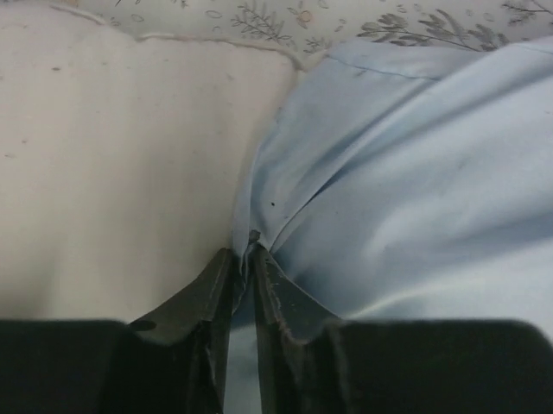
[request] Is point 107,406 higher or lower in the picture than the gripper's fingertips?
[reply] lower
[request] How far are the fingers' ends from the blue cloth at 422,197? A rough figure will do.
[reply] around 10 cm
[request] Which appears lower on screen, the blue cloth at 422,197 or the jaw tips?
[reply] the jaw tips
